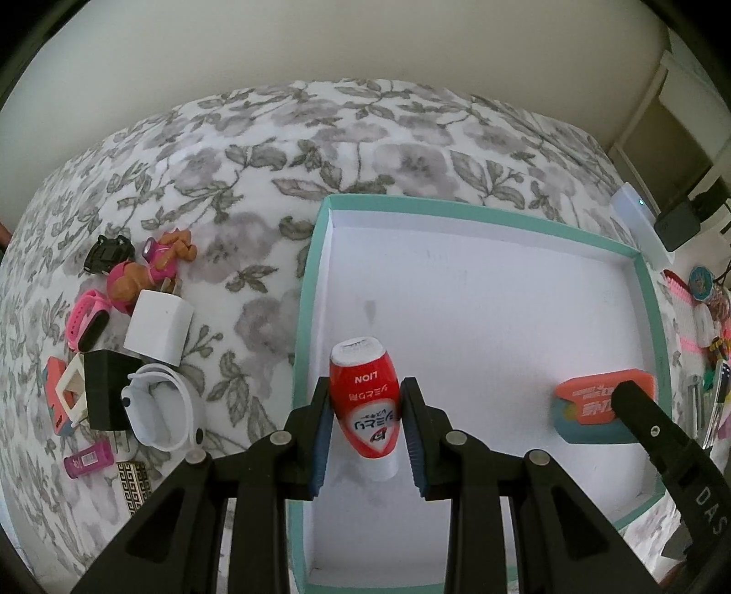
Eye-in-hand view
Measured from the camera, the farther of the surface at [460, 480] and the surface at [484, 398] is the surface at [484, 398].
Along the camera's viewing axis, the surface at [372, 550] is 120 millimeters out.
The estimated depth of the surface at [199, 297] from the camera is 174 millimeters.
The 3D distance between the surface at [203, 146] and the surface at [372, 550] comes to 388 millimeters.
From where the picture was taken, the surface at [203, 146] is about 234 millimeters away.
